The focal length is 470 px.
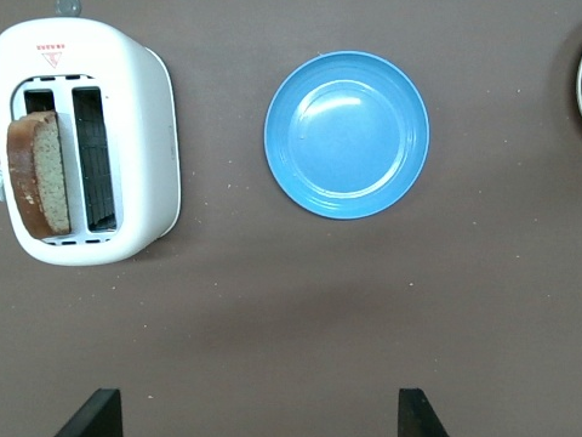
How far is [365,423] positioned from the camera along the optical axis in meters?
0.65

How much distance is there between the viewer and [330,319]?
62.4 centimetres

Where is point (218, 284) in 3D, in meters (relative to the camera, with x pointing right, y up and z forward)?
(-0.093, -0.086, 0.609)

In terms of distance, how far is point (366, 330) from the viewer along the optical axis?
629 millimetres

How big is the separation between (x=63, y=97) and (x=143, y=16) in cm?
19.3

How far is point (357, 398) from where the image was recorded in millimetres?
643

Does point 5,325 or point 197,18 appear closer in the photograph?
point 197,18

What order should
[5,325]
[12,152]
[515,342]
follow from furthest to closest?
[515,342] → [5,325] → [12,152]

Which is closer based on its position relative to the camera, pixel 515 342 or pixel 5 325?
pixel 5 325

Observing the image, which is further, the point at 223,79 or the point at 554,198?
the point at 554,198

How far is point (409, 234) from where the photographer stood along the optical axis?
0.61 m

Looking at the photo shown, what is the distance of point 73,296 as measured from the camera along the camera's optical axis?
0.60m

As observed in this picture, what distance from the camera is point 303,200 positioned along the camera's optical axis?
578 millimetres

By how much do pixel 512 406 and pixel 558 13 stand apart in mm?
524

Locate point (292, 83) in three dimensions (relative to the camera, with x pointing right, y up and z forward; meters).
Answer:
(0.002, 0.159, 0.554)

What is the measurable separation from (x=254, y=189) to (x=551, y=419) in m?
0.53

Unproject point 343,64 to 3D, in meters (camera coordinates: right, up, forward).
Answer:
(0.063, 0.182, 0.558)

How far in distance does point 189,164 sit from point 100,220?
5.69 inches

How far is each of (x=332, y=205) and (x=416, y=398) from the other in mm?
452

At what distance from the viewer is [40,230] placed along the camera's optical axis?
15.13 inches

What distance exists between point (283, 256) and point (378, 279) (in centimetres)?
13.0

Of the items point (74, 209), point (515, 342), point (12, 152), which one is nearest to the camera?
point (12, 152)

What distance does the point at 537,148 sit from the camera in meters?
0.60
